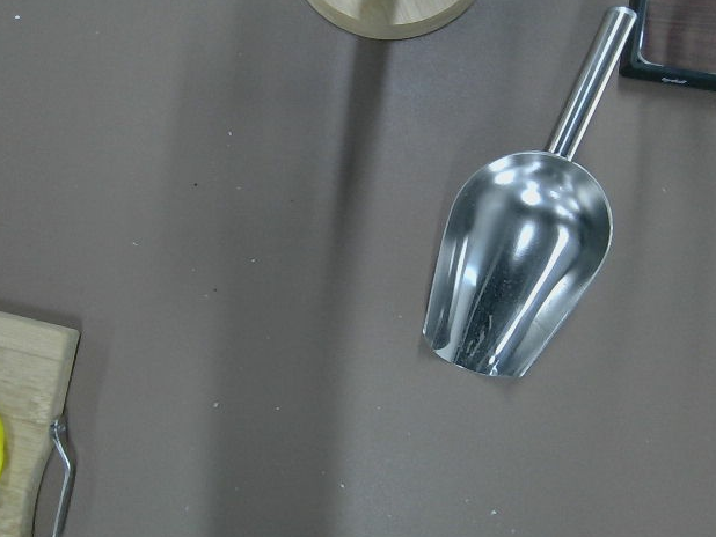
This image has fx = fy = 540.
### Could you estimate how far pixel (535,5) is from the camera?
Depth: 14.8 inches.

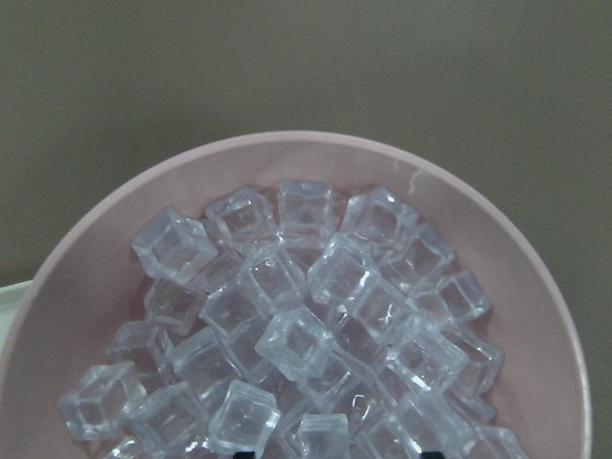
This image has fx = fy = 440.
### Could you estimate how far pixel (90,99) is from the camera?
Depth: 9.7 inches.

